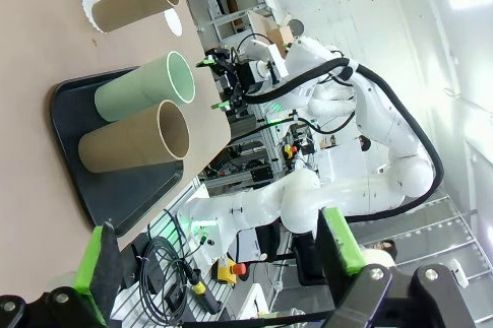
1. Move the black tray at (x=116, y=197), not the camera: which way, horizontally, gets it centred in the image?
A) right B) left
A
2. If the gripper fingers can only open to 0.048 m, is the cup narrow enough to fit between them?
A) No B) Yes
A
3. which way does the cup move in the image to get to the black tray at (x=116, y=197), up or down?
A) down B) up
A
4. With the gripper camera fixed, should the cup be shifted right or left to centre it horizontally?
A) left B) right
B
